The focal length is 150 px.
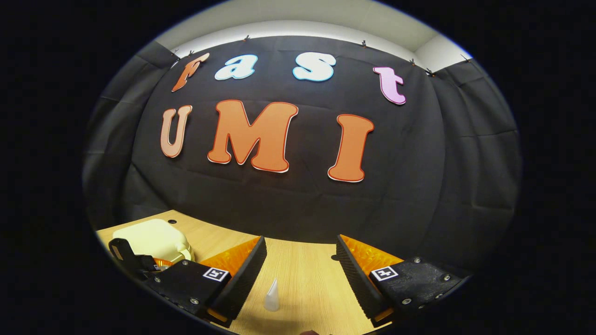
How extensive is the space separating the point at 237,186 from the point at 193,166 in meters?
0.244

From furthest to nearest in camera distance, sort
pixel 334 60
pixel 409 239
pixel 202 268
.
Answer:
pixel 409 239 > pixel 334 60 > pixel 202 268

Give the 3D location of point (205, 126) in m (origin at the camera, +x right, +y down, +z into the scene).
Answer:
(-0.403, -0.220, 0.519)

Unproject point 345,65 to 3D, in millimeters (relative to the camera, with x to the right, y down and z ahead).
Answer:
(208, -548, 491)

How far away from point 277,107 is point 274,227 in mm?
552

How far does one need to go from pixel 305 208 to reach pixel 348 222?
0.685 feet

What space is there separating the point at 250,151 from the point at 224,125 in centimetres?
16.9

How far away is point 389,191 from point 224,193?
2.303 ft

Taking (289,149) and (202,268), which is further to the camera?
(289,149)

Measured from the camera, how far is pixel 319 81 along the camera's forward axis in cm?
50.5

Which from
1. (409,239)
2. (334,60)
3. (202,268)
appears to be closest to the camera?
(202,268)

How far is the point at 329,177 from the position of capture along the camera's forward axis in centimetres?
55.2

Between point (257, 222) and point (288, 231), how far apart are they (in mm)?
144

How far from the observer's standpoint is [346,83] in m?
0.504

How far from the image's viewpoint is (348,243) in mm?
122

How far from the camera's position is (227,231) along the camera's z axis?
603 mm

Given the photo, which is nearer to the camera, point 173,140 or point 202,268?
point 202,268

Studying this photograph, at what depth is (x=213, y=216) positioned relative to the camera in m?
0.599

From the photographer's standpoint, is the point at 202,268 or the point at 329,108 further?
the point at 329,108

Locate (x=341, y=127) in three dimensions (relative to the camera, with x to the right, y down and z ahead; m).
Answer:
(0.156, -0.193, 0.528)

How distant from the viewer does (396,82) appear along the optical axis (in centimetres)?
48.6

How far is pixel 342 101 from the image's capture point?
0.515 meters

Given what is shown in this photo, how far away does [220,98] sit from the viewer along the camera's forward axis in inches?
20.02
